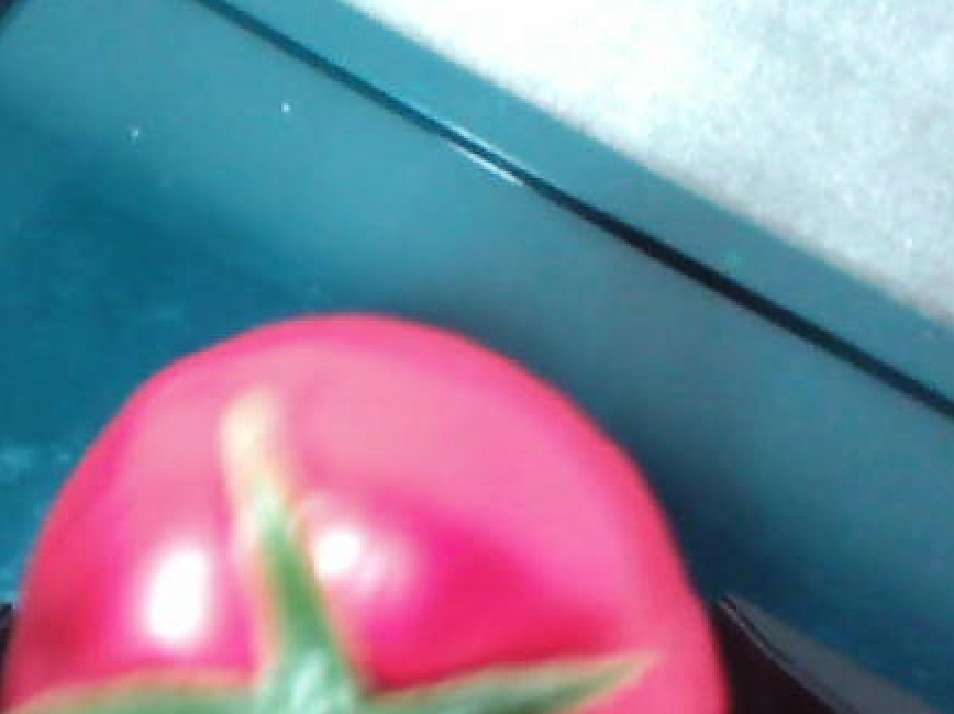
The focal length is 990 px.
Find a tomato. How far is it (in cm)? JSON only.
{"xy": [361, 655], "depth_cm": 8.0}
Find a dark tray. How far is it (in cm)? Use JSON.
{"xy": [121, 146], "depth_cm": 16.1}
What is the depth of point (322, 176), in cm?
15.8
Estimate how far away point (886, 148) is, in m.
0.154
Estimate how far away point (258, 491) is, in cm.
8.1
